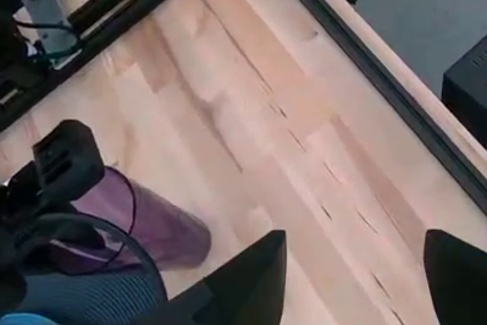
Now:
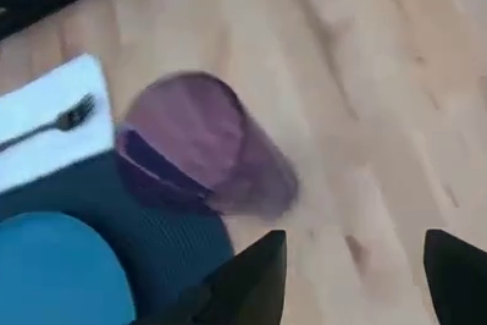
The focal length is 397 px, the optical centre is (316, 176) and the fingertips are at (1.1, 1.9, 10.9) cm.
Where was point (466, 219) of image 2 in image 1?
[341, 227]
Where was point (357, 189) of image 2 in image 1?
[255, 227]
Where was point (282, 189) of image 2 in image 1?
[192, 244]
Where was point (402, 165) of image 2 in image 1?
[285, 198]
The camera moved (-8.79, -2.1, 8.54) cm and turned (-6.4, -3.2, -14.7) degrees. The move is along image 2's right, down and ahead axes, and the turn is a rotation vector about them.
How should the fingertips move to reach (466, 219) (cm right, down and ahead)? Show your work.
In image 1: (341, 227)
Lens distortion: small
Corrected for the turn = (341, 227) rotated by (6.4, 3.2, 14.7) degrees = (355, 190)
Disparity in x = 355 - 466 = -111 px
Pixels from centre = 355 - 316 = 39 px
Depth = (focal length * move right - pixels from centre * move ahead) / disparity = (397 * (-8.79) - 39 * 8.54) / (-111) = (-3489.63 - 333.06) / (-111) = -3822.69 / (-111) = 34.4 cm
Right of the camera = (x - centre x) * depth / focal length = (466 - 316) * 34.4 / 397 = 13.0 cm
Down from the camera = (y - centre y) * depth / focal length = (219 - 176) * 34.4 / 397 = 3.7 cm
Offset = (right, down, depth) - fingertips = (13.0, 3.7, 34.4) - (1.1, 1.9, 10.9) = (11.9, 1.8, 23.5) cm
Would the fingertips close on that exact spot? no
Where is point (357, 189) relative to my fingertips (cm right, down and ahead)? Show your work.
In image 1: (255, 227)
Lens distortion: small
Corrected for the turn = (255, 227) rotated by (6.4, 3.2, 14.7) degrees = (272, 169)
Disparity in x = 272 - 357 = -85 px
Pixels from centre = 272 - 316 = -44 px
Depth = (focal length * move right - pixels from centre * move ahead) / disparity = (397 * (-8.79) - (-44) * 8.54) / (-85) = (-3489.63 - (-375.76)) / (-85) = -3113.87 / (-85) = 36.6 cm
Right of the camera = (x - centre x) * depth / focal length = (357 - 316) * 36.6 / 397 = 3.8 cm
Down from the camera = (y - centre y) * depth / focal length = (189 - 176) * 36.6 / 397 = 1.2 cm
Offset = (right, down, depth) - fingertips = (3.8, 1.2, 36.6) - (1.1, 1.9, 10.9) = (2.7, -0.7, 25.7) cm
Would the fingertips close on that exact spot? no
